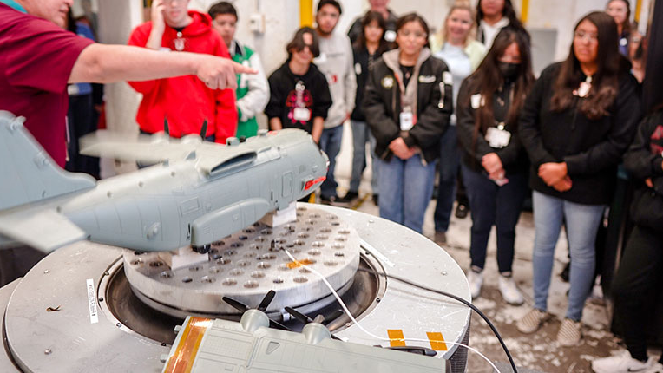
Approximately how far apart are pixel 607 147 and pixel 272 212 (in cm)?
186

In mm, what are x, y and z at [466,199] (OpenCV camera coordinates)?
(1069, 98, 4513)

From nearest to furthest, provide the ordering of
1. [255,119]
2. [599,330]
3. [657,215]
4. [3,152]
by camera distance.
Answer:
1. [3,152]
2. [657,215]
3. [599,330]
4. [255,119]

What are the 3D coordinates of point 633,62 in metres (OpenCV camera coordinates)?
(1.80, -0.75, 3.40)

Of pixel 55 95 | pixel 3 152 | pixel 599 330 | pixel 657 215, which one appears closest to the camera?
pixel 3 152

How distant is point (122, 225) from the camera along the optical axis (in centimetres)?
99

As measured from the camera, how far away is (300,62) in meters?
3.73

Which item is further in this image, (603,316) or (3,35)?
(603,316)

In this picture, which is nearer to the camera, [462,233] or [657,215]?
[657,215]

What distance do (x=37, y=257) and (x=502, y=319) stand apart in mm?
2219

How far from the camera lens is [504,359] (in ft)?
8.57

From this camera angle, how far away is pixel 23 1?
65.7 inches

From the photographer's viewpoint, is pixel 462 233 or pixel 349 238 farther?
pixel 462 233

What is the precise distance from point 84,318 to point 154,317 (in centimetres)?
14

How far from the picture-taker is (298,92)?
378cm

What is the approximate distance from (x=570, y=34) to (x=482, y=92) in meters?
4.19

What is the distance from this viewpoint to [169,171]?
1063mm

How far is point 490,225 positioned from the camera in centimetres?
319

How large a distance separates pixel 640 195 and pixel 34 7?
7.88 feet

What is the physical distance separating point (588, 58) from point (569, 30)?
173 inches

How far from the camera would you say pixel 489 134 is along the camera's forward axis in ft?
9.79

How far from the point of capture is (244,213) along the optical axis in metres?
1.15

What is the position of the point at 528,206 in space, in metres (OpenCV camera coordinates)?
(1.52, 0.16, 4.42)
